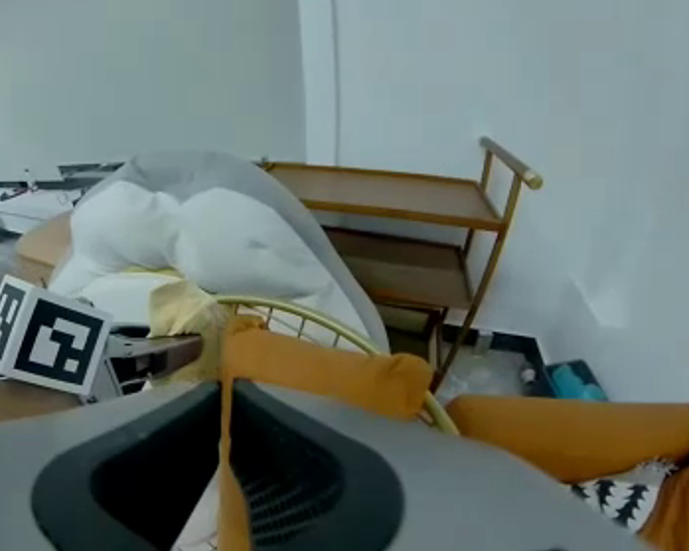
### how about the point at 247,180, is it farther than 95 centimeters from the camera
No.

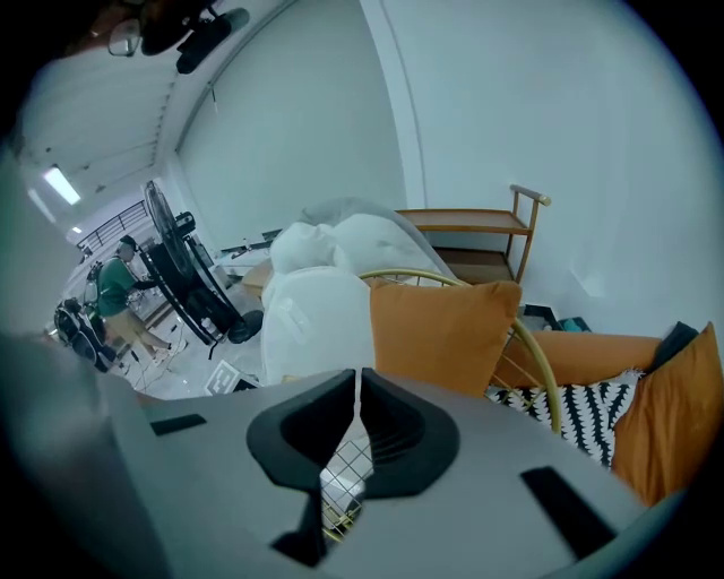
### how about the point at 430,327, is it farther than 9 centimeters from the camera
Yes.

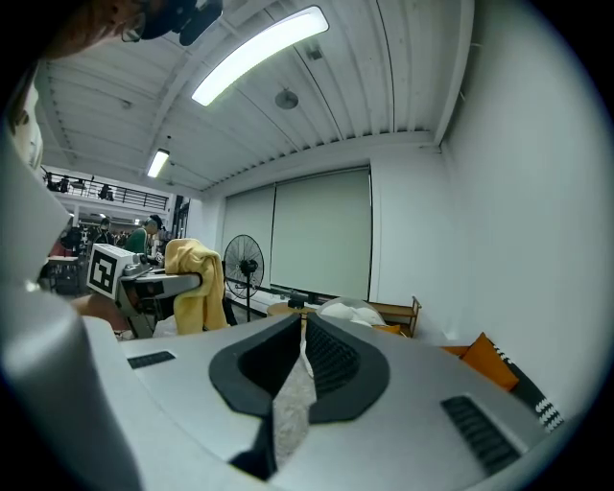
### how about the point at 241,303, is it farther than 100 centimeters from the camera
Yes.

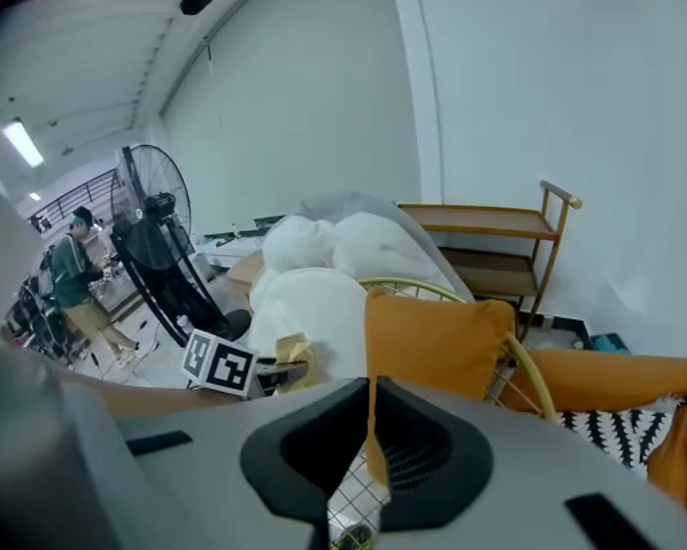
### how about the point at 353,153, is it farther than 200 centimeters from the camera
No.

